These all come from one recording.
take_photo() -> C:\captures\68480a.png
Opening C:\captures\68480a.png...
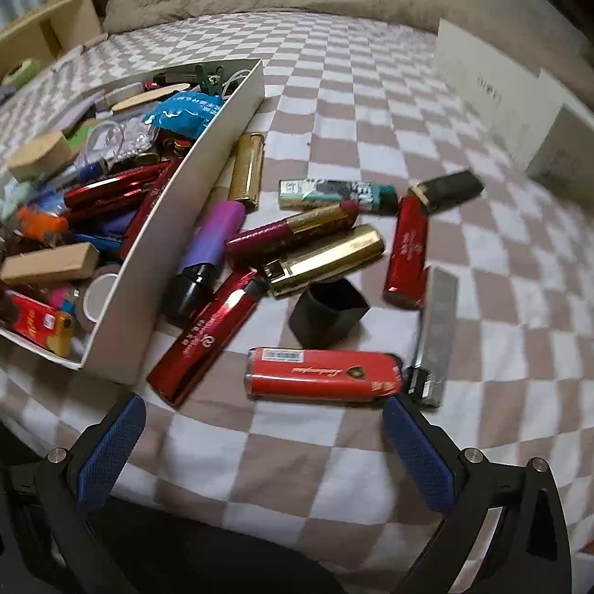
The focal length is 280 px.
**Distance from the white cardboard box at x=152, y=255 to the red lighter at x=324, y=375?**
Roughly 0.100 m.

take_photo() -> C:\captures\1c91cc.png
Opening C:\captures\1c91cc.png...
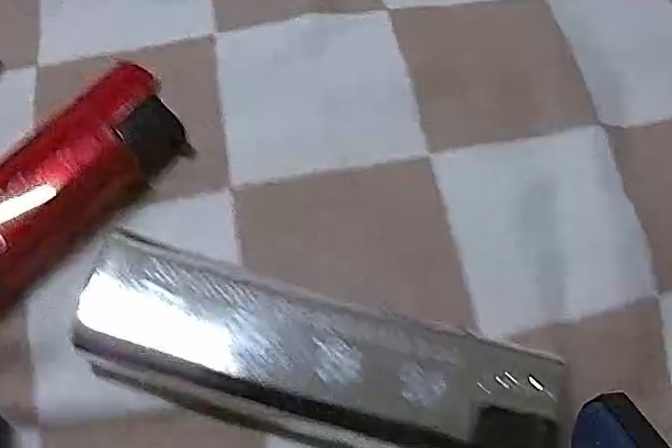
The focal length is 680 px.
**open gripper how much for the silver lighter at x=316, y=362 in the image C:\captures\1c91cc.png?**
Something like 0.023 m.

